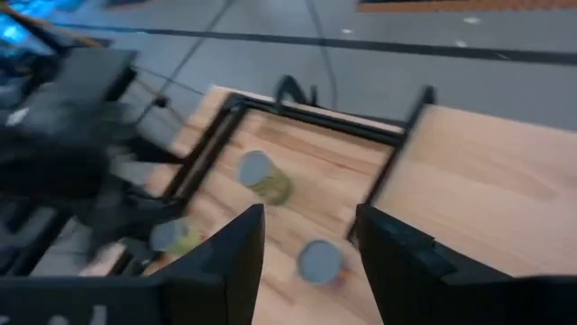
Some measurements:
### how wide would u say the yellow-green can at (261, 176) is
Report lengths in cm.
Around 6 cm across.

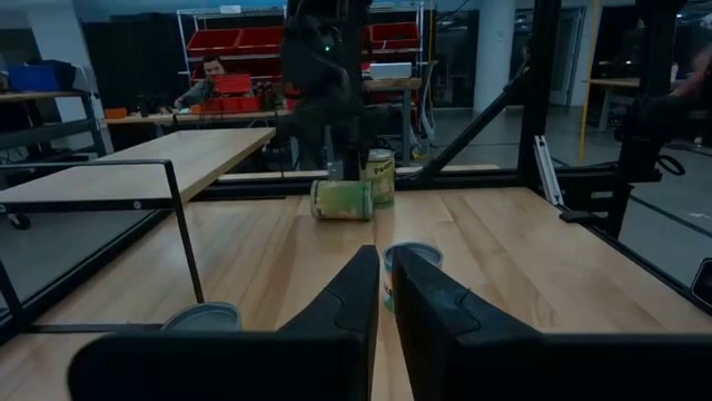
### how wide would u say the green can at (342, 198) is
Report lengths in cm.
Around 6 cm across.

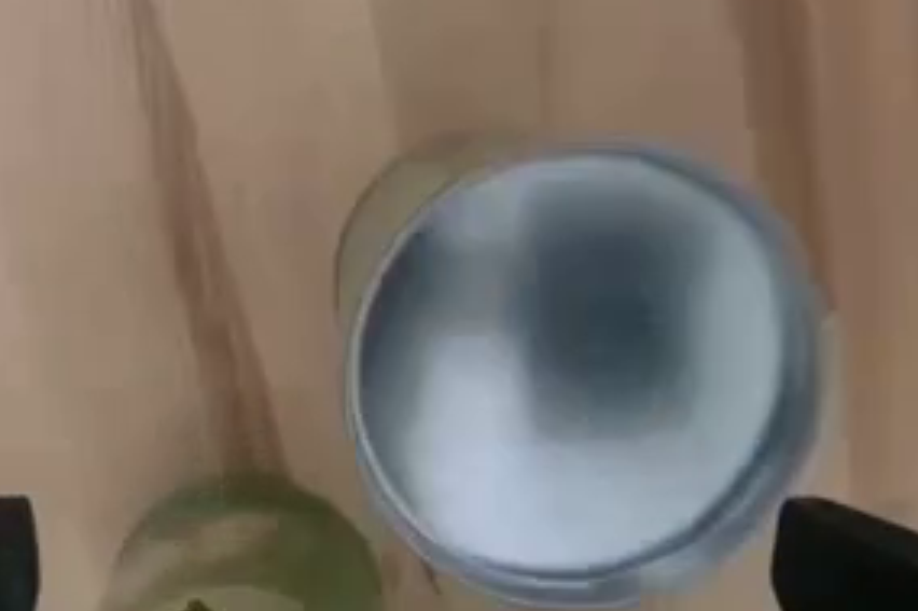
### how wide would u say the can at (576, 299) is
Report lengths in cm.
Around 6 cm across.

